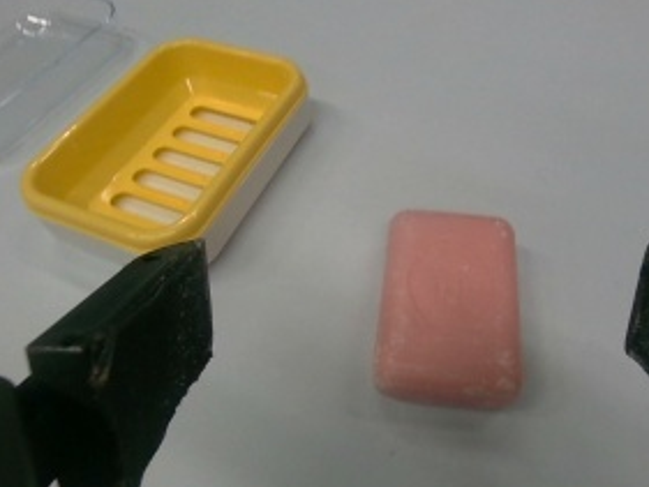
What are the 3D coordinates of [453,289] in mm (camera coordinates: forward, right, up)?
(186, 49, -17)

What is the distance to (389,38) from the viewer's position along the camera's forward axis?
0.334 m

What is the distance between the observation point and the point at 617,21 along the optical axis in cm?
32.3

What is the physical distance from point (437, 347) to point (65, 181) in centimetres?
19.1

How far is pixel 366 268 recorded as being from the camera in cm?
23.0

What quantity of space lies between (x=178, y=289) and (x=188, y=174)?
7.51 inches

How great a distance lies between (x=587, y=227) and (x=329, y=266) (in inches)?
4.94

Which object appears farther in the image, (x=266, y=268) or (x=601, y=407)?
(x=266, y=268)

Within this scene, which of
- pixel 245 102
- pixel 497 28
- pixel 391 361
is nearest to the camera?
pixel 391 361

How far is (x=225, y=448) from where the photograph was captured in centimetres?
19.1

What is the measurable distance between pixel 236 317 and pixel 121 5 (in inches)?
11.35

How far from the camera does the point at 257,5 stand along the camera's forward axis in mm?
371

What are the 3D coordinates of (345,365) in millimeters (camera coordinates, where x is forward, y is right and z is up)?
(205, 9, -50)

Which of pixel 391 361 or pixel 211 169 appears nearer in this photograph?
pixel 391 361

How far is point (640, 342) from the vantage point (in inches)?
3.29

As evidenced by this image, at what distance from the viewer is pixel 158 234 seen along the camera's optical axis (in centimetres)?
20.8

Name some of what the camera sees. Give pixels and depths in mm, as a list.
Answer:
- pink soap [451, 305]: 182 mm

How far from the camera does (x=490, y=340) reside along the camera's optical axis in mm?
173
